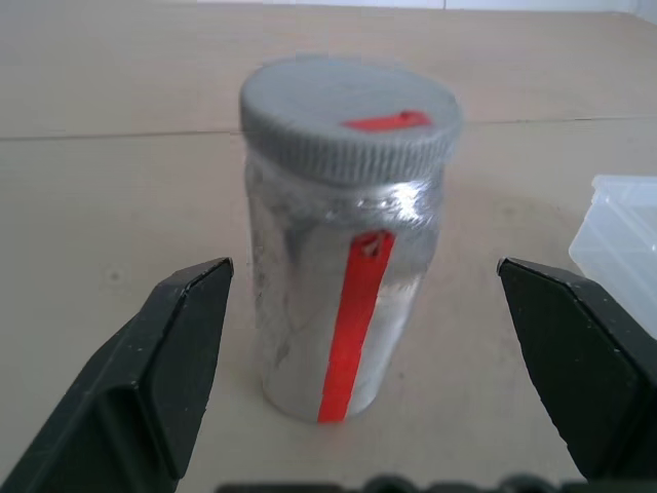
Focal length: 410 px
Length of the straight line joining the point at (211, 320) and the lid @ (349, 115) in inches? Reply in plain English.

I get 2.0 inches.

Say whether the lid @ (349, 115) is located less than 1 inch from the camera that shot this. Return a boolean.

False

Depth estimate for the point at (335, 123), please. (in inches) Reply in plain English.

3.0 inches, roughly.

Give the 3D distance separating the point at (335, 123) and the point at (392, 247). (in inches) Reply in plain English.

Looks like 1.2 inches.

